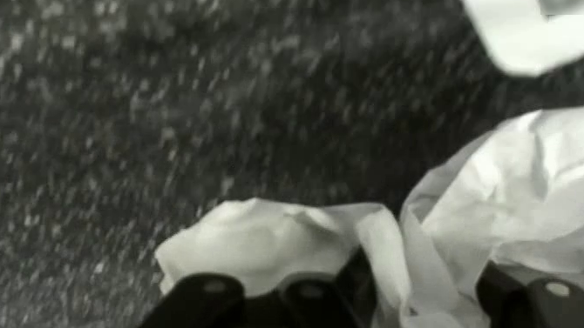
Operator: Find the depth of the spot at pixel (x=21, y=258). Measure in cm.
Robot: Roughly 22.6 cm.
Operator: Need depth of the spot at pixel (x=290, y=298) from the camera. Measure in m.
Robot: Roughly 0.120 m.
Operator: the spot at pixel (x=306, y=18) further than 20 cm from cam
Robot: No.
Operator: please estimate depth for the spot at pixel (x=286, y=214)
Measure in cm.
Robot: Roughly 15.3 cm.
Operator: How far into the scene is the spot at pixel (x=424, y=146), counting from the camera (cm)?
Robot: Roughly 18.1 cm.
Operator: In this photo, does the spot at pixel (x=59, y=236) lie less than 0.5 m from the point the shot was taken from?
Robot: Yes.
